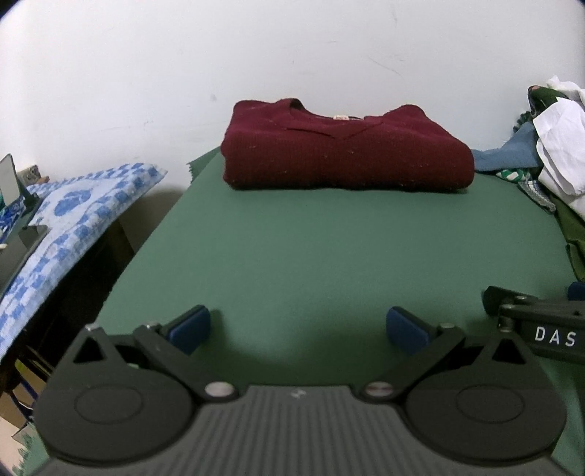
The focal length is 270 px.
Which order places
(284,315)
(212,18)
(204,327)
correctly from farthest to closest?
1. (212,18)
2. (284,315)
3. (204,327)

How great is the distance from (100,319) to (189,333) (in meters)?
0.103

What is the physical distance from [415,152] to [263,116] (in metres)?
0.199

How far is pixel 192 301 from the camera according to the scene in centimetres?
17.5

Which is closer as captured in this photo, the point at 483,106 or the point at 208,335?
the point at 208,335

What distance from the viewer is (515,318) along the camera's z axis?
107mm

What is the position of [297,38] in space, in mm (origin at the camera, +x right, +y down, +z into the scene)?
(-6, -336, 354)

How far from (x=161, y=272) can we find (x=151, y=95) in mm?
408

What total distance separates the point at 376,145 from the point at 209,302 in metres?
0.217

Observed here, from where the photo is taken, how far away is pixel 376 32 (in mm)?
337

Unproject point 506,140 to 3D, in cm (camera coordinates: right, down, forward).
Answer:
(43.5, -21.9, 42.2)

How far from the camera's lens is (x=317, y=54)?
0.370m

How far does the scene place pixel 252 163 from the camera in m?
0.265

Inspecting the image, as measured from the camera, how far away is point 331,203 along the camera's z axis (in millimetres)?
272

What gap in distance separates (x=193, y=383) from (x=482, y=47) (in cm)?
59.8

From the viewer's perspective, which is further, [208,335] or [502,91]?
[502,91]

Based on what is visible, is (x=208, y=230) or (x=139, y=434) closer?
(x=139, y=434)

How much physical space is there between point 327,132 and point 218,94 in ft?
0.885

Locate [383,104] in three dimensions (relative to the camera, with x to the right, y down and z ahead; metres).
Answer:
(0.144, -0.244, 0.416)

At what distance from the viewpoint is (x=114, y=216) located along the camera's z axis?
0.319 m

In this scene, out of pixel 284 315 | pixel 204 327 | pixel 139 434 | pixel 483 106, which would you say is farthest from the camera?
pixel 483 106

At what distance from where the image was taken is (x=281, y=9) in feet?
1.051

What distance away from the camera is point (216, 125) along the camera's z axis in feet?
1.470
